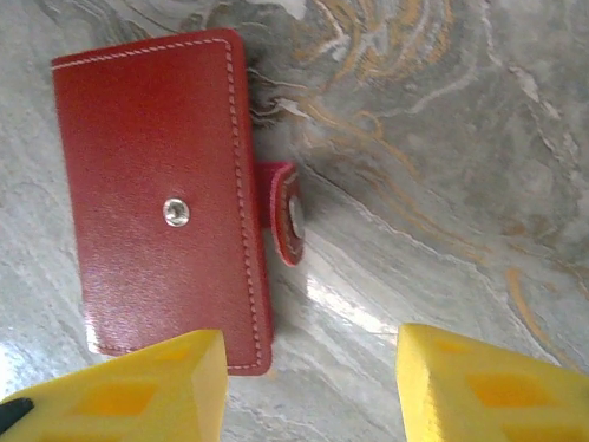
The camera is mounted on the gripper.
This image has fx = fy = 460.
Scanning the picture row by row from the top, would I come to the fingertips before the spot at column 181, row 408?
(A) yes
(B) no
(A) yes

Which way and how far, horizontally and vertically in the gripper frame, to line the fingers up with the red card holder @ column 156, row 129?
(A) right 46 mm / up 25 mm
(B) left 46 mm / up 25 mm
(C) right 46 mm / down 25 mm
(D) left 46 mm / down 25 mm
(B) left 46 mm / up 25 mm

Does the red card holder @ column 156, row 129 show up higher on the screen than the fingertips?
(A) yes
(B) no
(A) yes

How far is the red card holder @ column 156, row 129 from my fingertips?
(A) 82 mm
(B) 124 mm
(A) 82 mm

